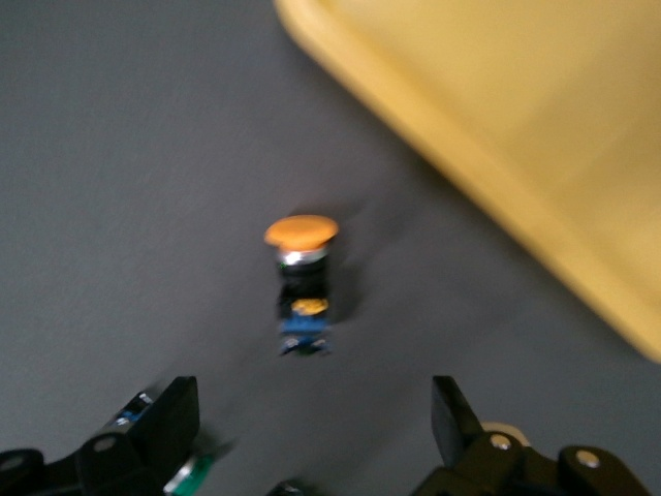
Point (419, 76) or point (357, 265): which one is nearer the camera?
point (419, 76)
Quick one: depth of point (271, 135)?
about 9.1 inches
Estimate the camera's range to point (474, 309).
about 10.4 inches
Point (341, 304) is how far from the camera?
about 10.4 inches
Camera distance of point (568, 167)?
about 9.0 inches
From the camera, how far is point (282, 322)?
about 9.2 inches
